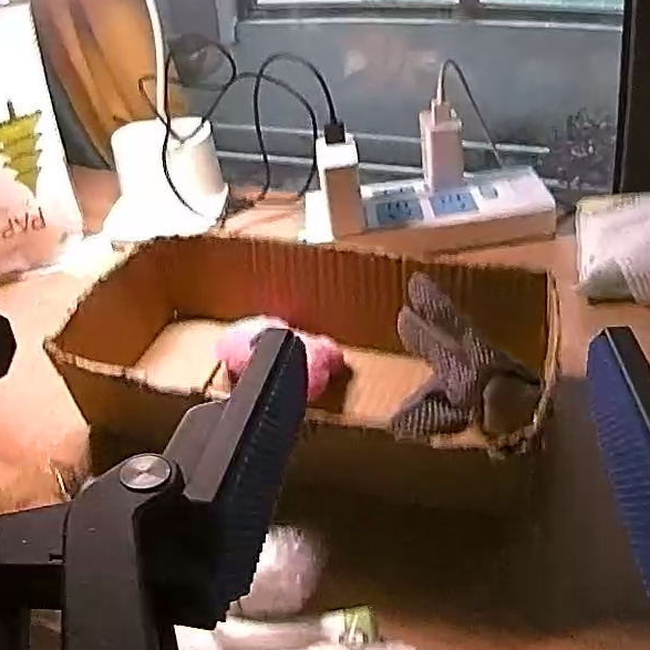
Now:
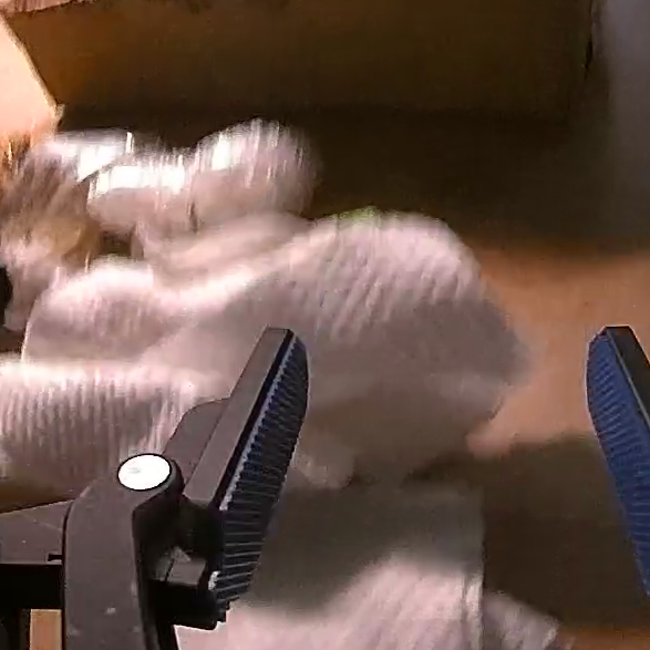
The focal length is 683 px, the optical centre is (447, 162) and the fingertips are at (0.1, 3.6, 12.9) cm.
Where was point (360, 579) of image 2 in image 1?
out of view
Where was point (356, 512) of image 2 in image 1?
out of view
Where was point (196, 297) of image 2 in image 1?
out of view
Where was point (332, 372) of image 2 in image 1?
out of view
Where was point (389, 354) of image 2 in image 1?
out of view
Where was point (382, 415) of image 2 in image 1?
out of view
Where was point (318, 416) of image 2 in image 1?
out of view
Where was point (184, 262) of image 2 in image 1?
[239, 643]
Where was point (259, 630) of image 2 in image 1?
out of view
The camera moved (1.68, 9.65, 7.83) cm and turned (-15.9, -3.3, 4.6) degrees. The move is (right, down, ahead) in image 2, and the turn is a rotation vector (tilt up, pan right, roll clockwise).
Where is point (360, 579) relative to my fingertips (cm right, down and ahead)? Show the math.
Same point in image 1: out of view, so can't triangulate
Depth by eye ≈ 12.8 cm
Right of the camera ≈ -1.9 cm
Down from the camera ≈ 9.1 cm
Offset = (right, down, depth) - fingertips = (-1.9, 9.1, 12.8) - (0.1, 3.6, 12.9) = (-2.0, 5.5, -0.1) cm
Between the fingers? no
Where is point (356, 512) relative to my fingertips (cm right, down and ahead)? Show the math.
Same point in image 1: out of view, so can't triangulate
Depth by eye ≈ 14.4 cm
Right of the camera ≈ -2.1 cm
Down from the camera ≈ 8.2 cm
Offset = (right, down, depth) - fingertips = (-2.1, 8.2, 14.4) - (0.1, 3.6, 12.9) = (-2.2, 4.6, 1.5) cm
Between the fingers? no
